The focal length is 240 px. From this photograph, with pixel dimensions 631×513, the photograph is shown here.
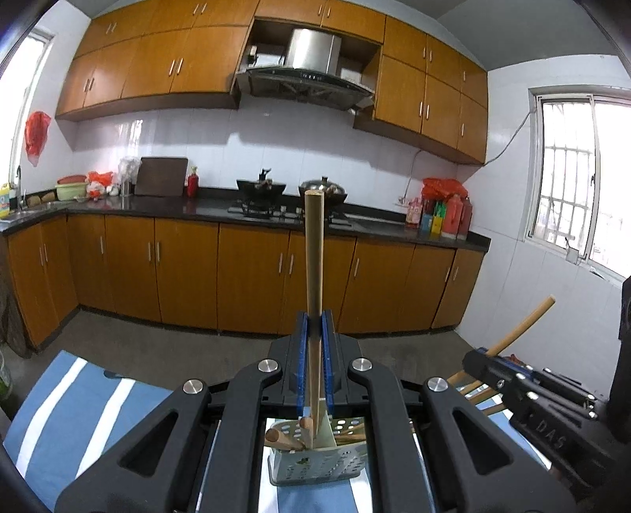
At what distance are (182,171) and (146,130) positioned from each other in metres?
0.515

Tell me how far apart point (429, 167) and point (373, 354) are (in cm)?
164.1

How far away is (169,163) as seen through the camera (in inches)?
58.02

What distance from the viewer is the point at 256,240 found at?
1264mm

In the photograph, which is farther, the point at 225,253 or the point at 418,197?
the point at 418,197

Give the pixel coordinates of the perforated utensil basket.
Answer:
(315,468)

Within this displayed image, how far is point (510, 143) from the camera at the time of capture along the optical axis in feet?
4.300

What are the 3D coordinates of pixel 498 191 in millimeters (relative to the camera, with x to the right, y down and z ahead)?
(1481, -519, 1500)

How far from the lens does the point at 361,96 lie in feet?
4.209

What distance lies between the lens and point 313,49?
117.2 cm

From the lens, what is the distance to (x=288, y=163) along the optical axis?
1.699 metres

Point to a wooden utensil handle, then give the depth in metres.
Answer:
[314, 253], 0.097 metres

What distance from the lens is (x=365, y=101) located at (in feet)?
4.486

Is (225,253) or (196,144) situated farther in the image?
(196,144)

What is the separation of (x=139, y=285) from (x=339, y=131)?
1.766m

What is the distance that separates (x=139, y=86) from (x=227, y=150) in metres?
0.855

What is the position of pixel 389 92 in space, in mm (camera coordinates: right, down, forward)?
(499, -1097, 1317)

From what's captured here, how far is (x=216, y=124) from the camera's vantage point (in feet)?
4.920

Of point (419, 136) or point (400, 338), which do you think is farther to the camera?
point (400, 338)
